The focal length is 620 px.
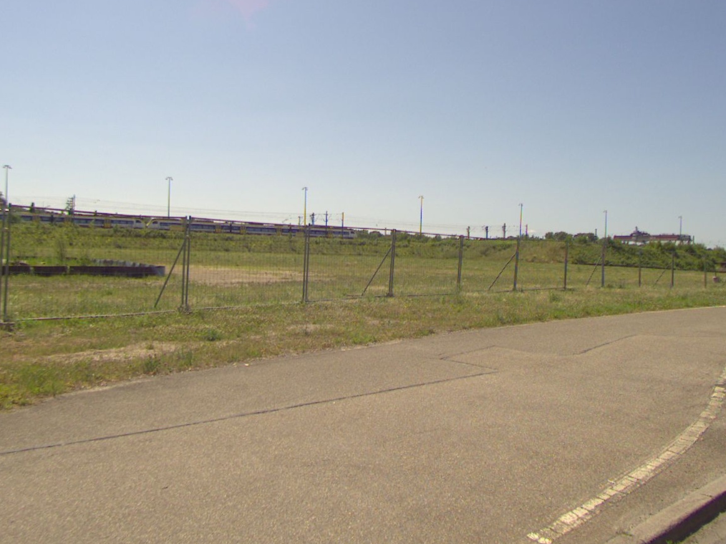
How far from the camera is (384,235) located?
1709 cm

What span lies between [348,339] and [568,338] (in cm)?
378

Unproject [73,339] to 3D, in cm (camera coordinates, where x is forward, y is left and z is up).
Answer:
(852, 411, -92)

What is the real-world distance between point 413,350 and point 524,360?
1.46m

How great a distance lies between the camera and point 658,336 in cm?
1146

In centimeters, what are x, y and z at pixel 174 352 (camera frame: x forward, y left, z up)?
(771, 238, -98)

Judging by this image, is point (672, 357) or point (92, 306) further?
point (92, 306)

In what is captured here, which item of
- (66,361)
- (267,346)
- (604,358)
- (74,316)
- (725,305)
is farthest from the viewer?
(725,305)

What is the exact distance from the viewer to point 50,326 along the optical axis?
392 inches

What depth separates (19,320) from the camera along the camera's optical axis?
1040 centimetres

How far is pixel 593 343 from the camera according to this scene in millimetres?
10285

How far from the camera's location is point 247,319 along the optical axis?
36.7 ft

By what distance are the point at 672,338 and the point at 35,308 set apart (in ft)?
38.7

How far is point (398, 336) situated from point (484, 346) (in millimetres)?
1342

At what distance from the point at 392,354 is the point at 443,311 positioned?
5.27 meters

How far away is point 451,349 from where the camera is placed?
29.4ft

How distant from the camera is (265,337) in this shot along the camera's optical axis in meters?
9.00

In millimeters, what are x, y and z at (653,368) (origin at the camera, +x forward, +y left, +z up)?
(8359, -3742, -1203)

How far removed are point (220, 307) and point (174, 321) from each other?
2.01 meters

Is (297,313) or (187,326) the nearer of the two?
(187,326)

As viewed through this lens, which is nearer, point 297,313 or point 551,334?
point 551,334

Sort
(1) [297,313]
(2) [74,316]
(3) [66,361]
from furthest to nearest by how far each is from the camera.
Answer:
(1) [297,313] → (2) [74,316] → (3) [66,361]

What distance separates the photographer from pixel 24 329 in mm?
9272
